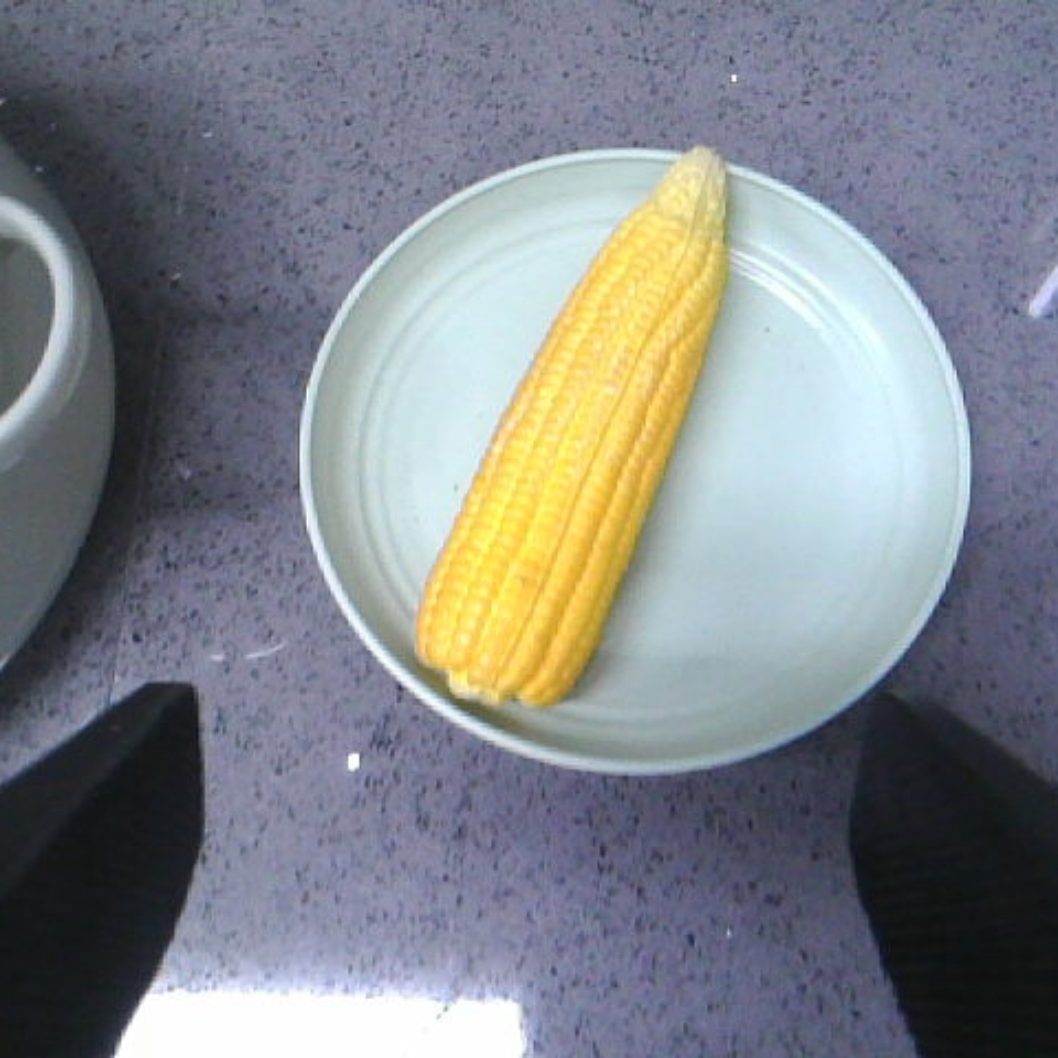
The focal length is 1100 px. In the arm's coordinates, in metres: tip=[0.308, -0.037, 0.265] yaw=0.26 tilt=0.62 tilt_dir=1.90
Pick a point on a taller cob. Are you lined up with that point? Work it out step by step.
Taller cob: at (519, 596)
Where the gripper would land, going straight down: (558, 778)
Gap right in the image ≈ -0.009 m
Gap up in the image ≈ 0.046 m
Image right, in the arm's axes = (cos(yaw), sin(yaw)) = (cos(0.26), sin(0.26)) = (0.966, 0.257)
Image up, in the arm's axes = (-sin(yaw), cos(yaw)) = (-0.257, 0.966)
Move = gap right × image right + gap up × image up = -0.009 × (0.966, 0.257) + 0.046 × (-0.257, 0.966) = (-0.021, 0.042) m
Target = tip + move = (0.308, -0.037) + (-0.021, 0.042) = (0.287, 0.005) m
Length of the move = √((-0.021)² + 0.042²) = 0.047 m
Lined up (within 0.02 m)? 0.047 ≥ 0.02, so no
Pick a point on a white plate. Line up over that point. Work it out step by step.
White plate: at (801, 538)
Where the gripper would land, going straight down: (558, 778)
Gap right in the image ≈ 0.074 m
Gap up in the image ≈ 0.071 m
Image right, in the arm's axes = (cos(yaw), sin(yaw)) = (cos(0.26), sin(0.26)) = (0.966, 0.257)
Image up, in the arm's axes = (-sin(yaw), cos(yaw)) = (-0.257, 0.966)
Move = gap right × image right + gap up × image up = 0.074 × (0.966, 0.257) + 0.071 × (-0.257, 0.966) = (0.053, 0.088) m
Target = tip + move = (0.308, -0.037) + (0.053, 0.088) = (0.361, 0.051) m
Length of the move = √(0.053² + 0.088²) = 0.103 m
Lined up before the move (within 0.02 m)? 0.103 ≥ 0.02, so no
